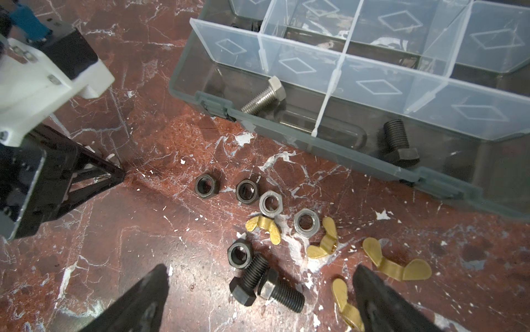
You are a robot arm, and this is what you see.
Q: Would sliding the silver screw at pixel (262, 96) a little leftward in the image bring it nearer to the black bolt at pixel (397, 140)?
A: no
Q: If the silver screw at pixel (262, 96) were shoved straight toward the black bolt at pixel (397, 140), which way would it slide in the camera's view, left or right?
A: right
